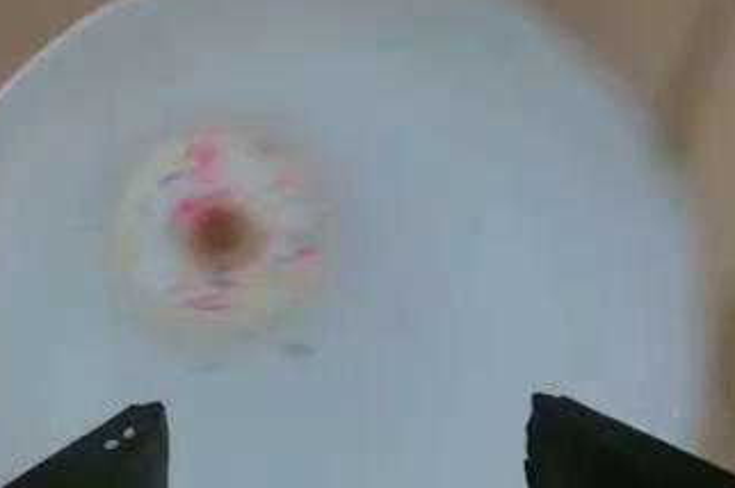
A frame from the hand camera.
Q1. Which direction and how far sideways to align the fingertips with the white donut at pixel (215, 231)? Tell me briefly.
A1. 1.0 inches left or so.

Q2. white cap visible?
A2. no

Q3. The white plate at pixel (496, 213) within 10 inches of the fingers' ends?
A3. yes

